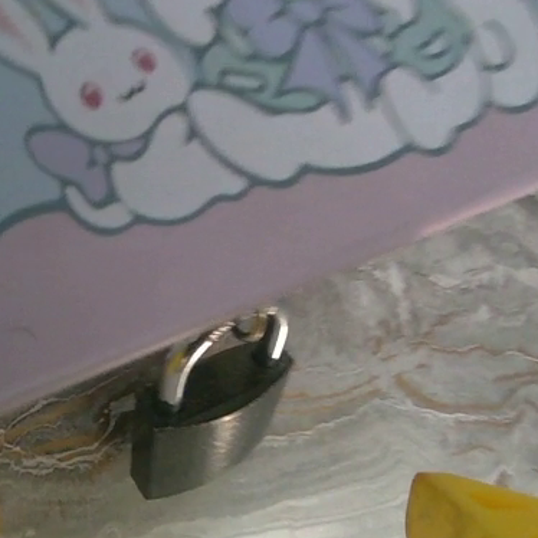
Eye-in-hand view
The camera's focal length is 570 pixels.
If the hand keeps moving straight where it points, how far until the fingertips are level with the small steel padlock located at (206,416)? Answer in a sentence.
The approach-axis offset between the TCP and the small steel padlock located at (206,416) is 1.3 centimetres.
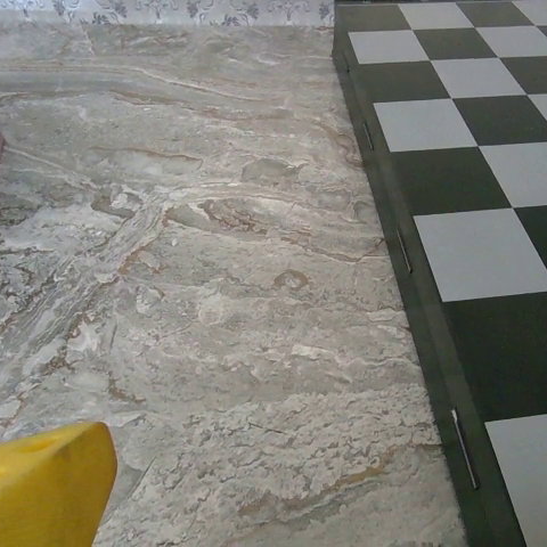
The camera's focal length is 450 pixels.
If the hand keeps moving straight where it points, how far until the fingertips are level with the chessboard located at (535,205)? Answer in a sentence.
The approach-axis offset between the TCP and the chessboard located at (535,205) is 9.9 centimetres.
